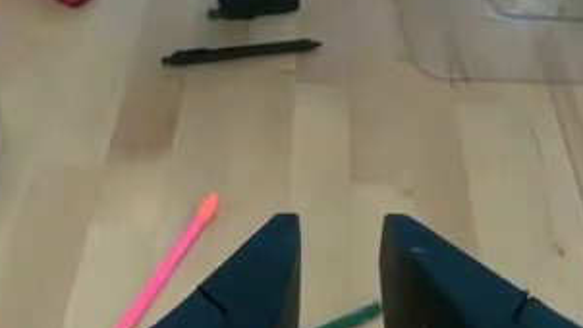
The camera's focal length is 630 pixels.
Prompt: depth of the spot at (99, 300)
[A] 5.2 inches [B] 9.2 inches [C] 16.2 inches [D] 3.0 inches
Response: C

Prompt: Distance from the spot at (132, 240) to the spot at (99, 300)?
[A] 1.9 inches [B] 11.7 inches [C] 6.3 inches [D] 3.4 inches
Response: A

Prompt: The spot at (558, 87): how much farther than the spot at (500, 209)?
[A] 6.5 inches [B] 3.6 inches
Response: B

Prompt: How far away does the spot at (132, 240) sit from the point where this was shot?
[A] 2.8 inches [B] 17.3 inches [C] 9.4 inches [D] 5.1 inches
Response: B

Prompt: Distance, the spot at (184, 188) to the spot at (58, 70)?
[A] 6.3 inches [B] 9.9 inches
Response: A

